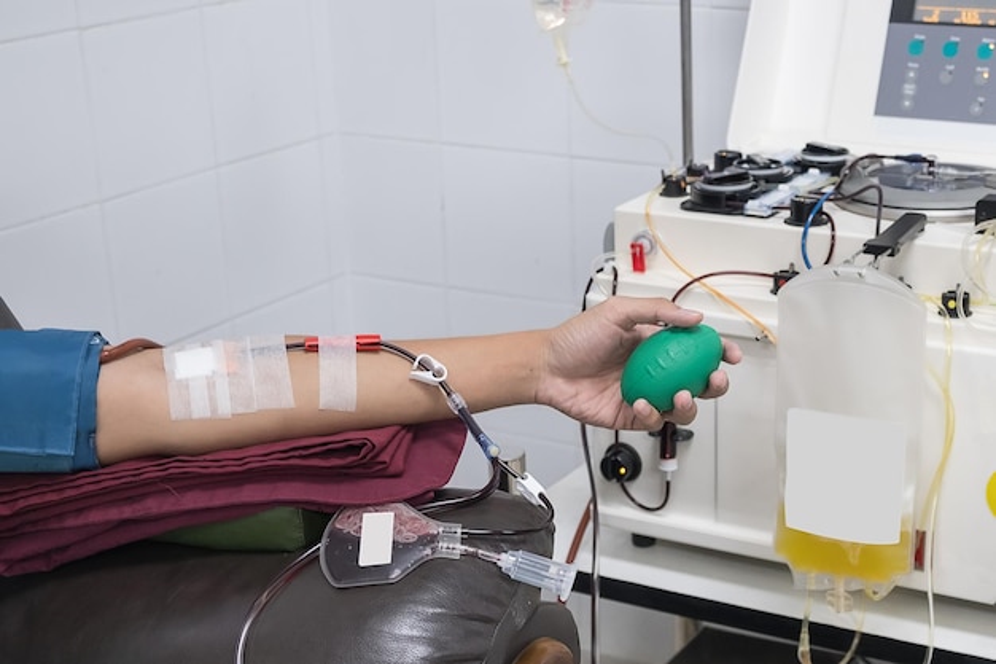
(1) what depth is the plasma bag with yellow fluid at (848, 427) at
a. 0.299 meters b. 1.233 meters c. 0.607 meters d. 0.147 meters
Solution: b
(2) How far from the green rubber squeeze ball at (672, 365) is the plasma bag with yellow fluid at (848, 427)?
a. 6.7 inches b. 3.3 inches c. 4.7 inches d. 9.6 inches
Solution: c
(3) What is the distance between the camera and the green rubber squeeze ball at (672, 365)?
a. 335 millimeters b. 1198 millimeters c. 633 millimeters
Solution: b
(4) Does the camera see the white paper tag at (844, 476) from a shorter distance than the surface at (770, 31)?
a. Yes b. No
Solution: a
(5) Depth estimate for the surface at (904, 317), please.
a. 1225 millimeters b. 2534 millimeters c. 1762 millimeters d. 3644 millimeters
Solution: a
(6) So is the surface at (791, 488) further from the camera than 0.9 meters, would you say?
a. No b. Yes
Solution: b
